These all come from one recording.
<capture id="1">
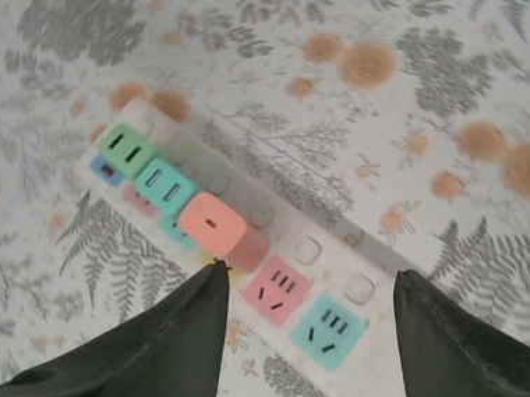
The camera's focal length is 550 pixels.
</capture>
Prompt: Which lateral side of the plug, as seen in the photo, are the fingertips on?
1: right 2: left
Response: 1

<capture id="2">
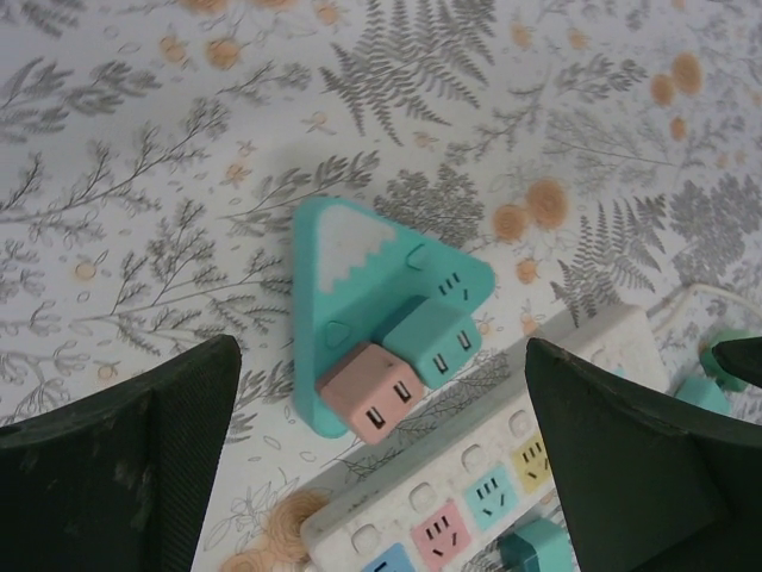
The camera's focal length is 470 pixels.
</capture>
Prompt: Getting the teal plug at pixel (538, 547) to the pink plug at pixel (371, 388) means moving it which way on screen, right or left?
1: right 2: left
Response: 2

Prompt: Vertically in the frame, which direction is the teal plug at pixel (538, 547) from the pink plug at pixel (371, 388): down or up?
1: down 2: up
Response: 1

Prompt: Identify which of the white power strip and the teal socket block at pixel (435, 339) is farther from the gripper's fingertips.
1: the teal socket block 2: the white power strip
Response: 2

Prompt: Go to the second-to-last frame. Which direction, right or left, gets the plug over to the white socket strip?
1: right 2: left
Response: 1

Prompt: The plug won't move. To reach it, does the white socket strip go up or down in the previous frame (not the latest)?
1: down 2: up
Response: 2

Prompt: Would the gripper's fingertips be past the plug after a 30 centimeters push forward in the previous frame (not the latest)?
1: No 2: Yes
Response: 2

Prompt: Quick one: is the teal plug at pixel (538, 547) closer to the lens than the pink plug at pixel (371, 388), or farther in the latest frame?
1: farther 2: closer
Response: 1

